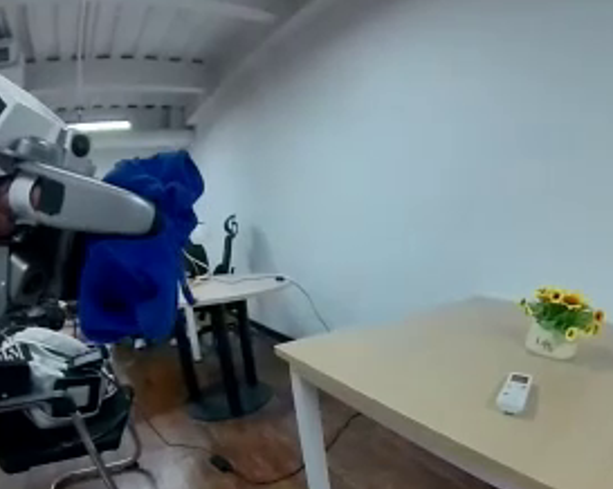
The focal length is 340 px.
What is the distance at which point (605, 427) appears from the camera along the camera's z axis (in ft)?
0.991

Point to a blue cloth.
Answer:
[144, 279]

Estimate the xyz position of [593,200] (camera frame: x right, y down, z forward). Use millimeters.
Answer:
(915, -220, 905)

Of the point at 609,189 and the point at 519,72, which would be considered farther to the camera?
the point at 519,72

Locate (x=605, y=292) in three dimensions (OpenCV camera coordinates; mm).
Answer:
(965, 88, 841)

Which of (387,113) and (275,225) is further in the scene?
(275,225)

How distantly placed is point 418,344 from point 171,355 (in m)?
2.576

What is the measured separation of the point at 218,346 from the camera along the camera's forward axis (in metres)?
1.704

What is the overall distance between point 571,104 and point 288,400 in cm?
191.6

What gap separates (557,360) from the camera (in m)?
0.567

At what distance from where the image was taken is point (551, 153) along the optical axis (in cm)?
104.6

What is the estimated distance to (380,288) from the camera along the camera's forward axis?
69.84 inches

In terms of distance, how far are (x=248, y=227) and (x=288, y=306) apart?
89.3 centimetres

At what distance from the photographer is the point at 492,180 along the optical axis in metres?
1.244

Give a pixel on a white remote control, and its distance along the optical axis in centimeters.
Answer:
(515, 395), 40.0 centimeters

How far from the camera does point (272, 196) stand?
2755mm

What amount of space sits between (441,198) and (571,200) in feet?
1.873

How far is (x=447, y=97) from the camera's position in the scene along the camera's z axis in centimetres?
144.4

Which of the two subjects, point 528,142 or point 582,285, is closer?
point 582,285
